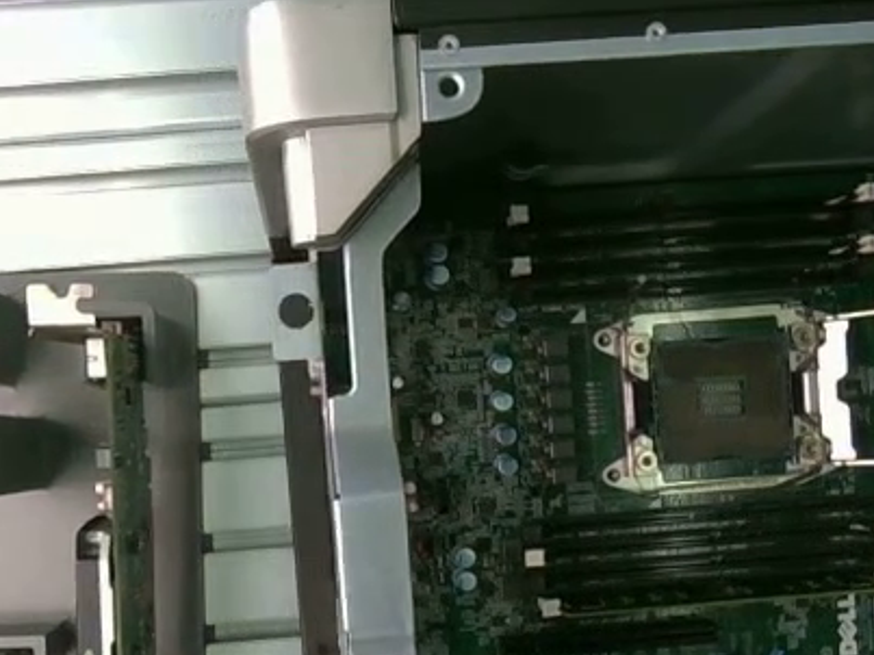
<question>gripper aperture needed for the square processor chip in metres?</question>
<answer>0.058 m.</answer>
